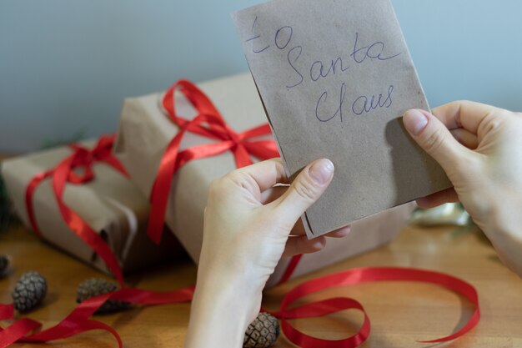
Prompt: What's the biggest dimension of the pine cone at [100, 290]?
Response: Roughly 49 mm.

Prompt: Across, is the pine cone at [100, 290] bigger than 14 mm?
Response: Yes.

